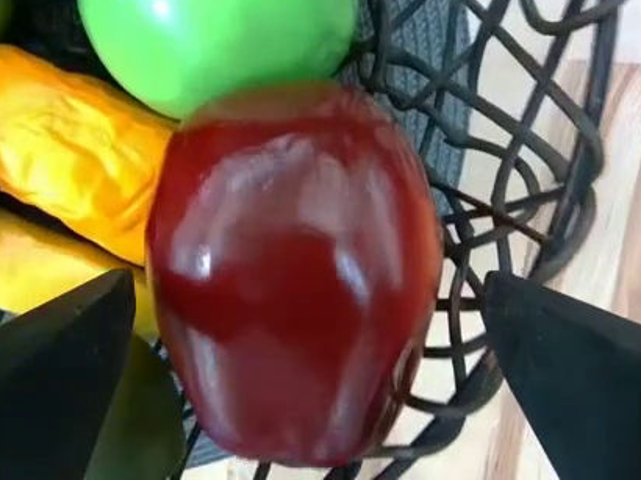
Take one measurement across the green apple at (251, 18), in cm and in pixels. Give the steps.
Actual size ≈ 7.5 cm
Edges: (80, 18), (357, 18)
Apparent size = 357 − 80 = 277 px
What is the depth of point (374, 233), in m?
0.103
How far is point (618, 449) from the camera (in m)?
0.071
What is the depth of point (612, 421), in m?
0.072
